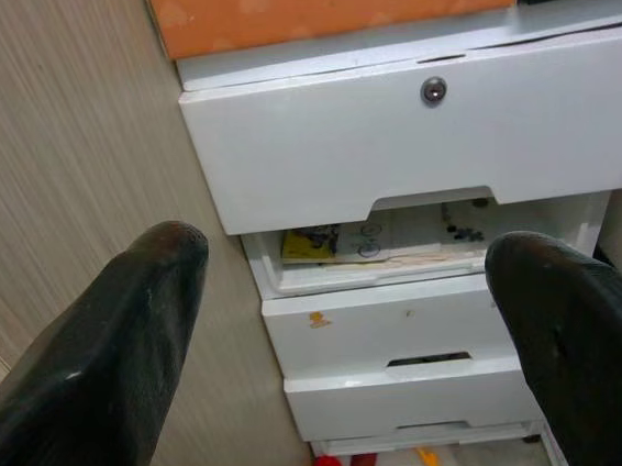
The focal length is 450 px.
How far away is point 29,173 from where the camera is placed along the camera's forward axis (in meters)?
0.194

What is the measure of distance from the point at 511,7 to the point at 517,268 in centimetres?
32.4

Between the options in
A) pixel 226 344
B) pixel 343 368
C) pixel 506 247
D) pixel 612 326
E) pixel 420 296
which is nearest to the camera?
pixel 612 326

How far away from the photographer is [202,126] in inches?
14.73

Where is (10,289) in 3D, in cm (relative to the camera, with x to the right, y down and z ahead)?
(-11.8, 2.2, 17.7)

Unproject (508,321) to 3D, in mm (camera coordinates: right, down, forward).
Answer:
(42, 19, 93)

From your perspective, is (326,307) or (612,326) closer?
(612,326)

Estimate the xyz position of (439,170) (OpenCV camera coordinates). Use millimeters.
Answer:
(116, -56, 398)

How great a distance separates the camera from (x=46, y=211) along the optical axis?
0.663ft

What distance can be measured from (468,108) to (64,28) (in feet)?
0.951

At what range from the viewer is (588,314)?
2.54 inches

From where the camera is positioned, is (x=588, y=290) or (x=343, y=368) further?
(x=343, y=368)

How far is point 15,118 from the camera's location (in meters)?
0.191

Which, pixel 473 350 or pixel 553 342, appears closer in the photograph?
pixel 553 342

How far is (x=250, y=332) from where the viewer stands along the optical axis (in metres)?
0.496

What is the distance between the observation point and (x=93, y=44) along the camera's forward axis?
0.840 ft

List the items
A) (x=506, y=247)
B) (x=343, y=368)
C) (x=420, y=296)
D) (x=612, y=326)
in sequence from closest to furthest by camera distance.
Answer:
(x=612, y=326), (x=506, y=247), (x=420, y=296), (x=343, y=368)

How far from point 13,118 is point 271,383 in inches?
17.56

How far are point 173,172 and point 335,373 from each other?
0.377 m

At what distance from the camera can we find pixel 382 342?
566mm

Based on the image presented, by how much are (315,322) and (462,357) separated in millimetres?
208

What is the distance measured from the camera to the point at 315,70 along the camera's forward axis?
0.356 meters

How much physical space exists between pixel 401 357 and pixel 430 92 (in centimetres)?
36.1
